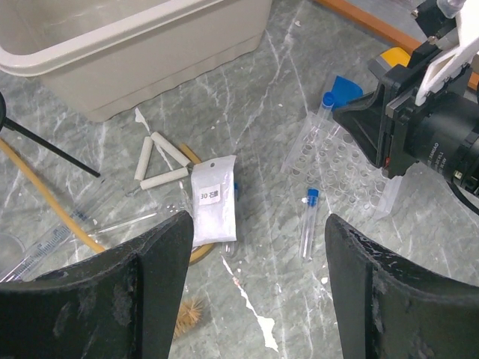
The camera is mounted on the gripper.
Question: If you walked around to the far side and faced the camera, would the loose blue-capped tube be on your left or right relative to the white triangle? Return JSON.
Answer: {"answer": "left"}

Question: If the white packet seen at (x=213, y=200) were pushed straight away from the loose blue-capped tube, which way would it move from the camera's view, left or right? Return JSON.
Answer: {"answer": "left"}

